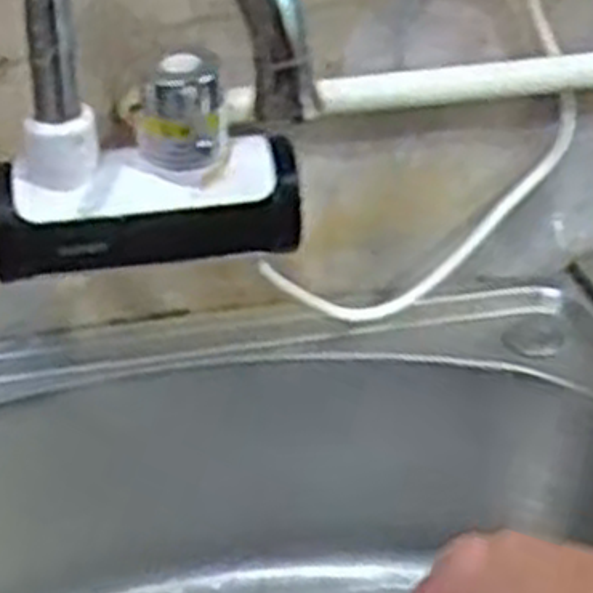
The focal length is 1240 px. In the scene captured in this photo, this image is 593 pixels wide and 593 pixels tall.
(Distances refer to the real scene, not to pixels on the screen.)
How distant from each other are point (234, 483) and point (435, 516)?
137 millimetres

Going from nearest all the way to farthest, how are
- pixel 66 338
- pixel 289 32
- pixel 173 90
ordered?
1. pixel 289 32
2. pixel 173 90
3. pixel 66 338

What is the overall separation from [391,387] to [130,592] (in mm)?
226

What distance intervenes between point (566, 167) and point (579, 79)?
8.6cm

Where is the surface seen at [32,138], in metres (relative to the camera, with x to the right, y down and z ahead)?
(-0.122, -0.073, 0.562)

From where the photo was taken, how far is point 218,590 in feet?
2.80

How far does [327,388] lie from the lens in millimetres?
810

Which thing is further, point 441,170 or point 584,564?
point 441,170

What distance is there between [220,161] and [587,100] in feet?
0.90

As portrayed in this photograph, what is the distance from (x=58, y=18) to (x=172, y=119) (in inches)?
2.77

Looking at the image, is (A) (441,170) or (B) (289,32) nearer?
(B) (289,32)

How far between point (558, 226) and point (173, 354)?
266mm

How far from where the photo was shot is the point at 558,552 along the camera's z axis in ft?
1.58

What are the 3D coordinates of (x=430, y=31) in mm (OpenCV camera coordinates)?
(76, -152, 711)

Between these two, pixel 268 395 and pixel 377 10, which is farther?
pixel 268 395

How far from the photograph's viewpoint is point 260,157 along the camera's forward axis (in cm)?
59.4

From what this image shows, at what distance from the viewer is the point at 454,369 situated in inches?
31.28

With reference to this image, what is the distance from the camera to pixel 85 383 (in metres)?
0.78

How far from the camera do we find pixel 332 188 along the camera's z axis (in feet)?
2.49

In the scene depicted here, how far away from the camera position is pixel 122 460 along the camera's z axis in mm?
811

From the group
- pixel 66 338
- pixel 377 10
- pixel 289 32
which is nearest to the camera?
pixel 289 32

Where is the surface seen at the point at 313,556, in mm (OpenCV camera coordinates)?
(11, 179, 865)

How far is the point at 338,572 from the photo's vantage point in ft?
2.81
